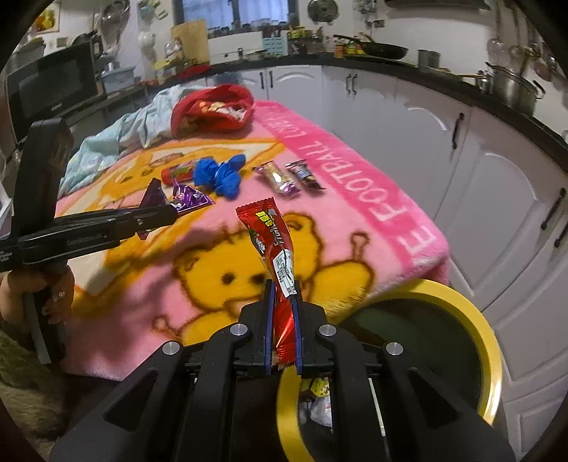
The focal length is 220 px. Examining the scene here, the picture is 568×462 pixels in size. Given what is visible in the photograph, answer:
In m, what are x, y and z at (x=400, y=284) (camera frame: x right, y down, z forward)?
(0.125, 0.054, 0.203)

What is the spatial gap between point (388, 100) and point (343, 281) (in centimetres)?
94.5

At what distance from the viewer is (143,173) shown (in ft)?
1.234

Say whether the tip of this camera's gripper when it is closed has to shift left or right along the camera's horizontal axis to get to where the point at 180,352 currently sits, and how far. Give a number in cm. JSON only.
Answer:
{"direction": "left", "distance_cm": 3.8}

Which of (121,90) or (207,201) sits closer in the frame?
(207,201)

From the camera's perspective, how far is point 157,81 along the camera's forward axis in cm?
102.6

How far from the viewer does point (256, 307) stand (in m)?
0.096

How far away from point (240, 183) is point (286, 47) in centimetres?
197.1

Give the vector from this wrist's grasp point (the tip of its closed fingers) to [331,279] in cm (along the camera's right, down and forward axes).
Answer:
(4.3, 0.5, 6.0)

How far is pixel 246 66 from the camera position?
3.774 feet

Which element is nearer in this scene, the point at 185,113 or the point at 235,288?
the point at 235,288

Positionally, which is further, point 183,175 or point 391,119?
point 391,119

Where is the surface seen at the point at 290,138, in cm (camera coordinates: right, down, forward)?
(1.7, -19.7, 42.3)

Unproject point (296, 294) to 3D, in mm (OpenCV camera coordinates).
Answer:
(7, 30, 103)

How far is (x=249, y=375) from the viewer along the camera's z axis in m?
0.065

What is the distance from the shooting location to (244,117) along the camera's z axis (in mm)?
424

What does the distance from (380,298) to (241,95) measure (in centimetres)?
52.8

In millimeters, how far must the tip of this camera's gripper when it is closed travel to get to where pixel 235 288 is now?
73

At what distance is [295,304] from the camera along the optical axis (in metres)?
0.097

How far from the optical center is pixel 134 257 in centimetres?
22.1

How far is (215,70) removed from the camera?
1.119m

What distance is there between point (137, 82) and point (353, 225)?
1720 mm

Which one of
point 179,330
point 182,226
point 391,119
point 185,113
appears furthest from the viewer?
point 391,119

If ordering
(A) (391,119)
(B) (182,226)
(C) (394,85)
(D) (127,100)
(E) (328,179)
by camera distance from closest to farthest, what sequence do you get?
(B) (182,226)
(E) (328,179)
(C) (394,85)
(A) (391,119)
(D) (127,100)

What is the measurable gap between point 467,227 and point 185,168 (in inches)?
31.26

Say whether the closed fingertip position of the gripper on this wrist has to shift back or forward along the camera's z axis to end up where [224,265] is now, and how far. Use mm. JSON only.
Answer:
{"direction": "forward", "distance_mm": 79}

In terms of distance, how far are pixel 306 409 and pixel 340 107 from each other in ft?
4.891
